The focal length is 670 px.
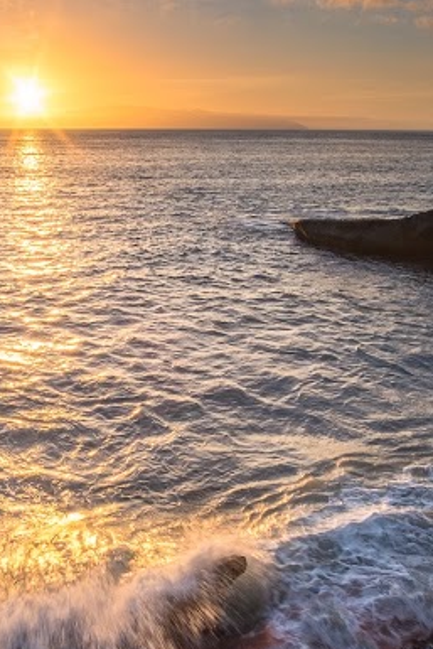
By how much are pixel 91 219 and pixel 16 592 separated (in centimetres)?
3910

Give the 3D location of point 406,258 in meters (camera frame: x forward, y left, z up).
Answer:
(31.44, -8.39, 2.90)

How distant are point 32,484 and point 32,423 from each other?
2457mm

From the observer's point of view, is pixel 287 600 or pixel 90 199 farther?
pixel 90 199

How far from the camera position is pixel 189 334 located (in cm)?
1851

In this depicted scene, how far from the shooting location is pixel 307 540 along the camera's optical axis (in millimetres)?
8764

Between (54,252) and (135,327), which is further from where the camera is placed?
(54,252)

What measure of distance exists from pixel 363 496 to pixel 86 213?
1630 inches

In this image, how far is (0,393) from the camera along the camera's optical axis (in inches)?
540

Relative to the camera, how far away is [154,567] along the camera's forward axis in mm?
7955

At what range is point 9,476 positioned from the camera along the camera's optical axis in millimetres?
10228

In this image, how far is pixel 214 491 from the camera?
33.0 feet

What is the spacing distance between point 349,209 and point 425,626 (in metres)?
45.5

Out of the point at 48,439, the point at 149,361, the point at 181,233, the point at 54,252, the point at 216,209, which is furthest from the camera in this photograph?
the point at 216,209

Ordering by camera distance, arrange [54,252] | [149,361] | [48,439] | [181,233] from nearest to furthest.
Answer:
[48,439]
[149,361]
[54,252]
[181,233]

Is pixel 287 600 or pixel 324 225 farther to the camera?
pixel 324 225

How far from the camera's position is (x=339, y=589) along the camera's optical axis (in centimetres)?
779

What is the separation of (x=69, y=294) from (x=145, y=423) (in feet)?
38.7

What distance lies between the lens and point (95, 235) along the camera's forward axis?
1493 inches

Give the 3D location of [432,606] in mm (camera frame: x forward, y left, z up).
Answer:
(7634, -2361, -3143)

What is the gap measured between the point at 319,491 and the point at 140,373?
617 centimetres

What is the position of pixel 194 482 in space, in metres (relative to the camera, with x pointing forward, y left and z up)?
(10.28, 0.37, -2.46)

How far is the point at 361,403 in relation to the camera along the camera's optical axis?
13.9 meters
